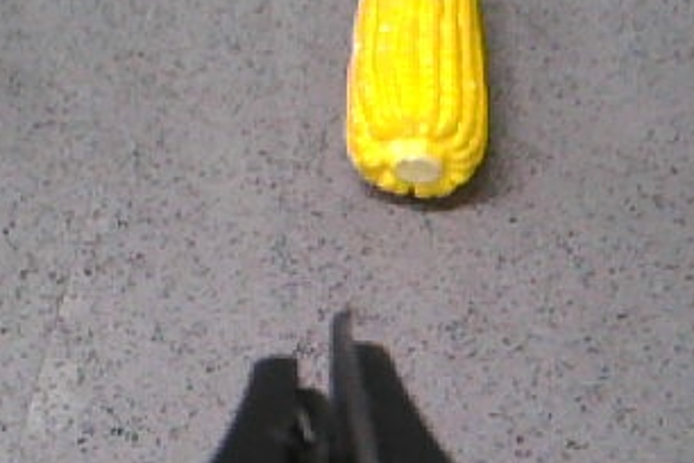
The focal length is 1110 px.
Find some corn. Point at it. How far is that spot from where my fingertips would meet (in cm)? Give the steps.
Where the fingertips would meet: at (332, 439), depth: about 11.7 cm
Corn: at (413, 78), depth: about 39.6 cm
Forward = object depth - fingertip depth = 39.6 - 11.7 = 27.9 cm
Right of the fingertips: about 3.6 cm
Down from the fingertips: about -5.1 cm
Straight-line distance = sqrt(forward^2 + right^2 + down^2) = sqrt(27.9^2 + 3.6^2 + (-5.1)^2) = 28.6 cm
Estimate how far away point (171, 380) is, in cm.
35.5
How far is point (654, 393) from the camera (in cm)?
34.7
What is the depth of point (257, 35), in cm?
48.8
